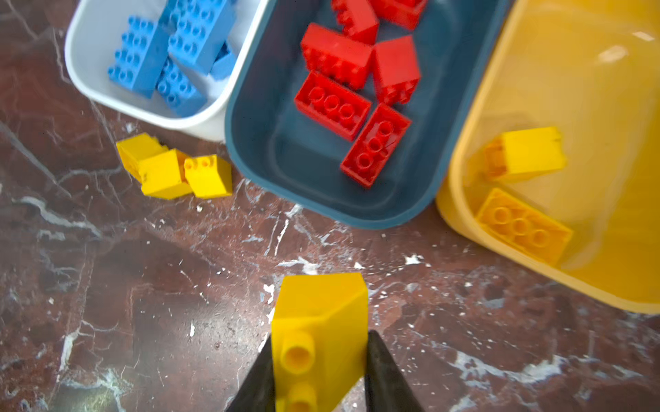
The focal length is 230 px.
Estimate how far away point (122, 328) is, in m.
0.239
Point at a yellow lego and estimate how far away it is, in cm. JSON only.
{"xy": [319, 325], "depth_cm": 7.0}
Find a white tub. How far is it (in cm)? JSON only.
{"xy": [99, 23], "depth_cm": 21.0}
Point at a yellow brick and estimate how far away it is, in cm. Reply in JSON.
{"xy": [207, 169], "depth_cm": 21.5}
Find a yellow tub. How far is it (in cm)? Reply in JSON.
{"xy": [574, 72], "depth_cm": 21.2}
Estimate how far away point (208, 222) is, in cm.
24.0
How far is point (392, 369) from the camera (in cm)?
7.0
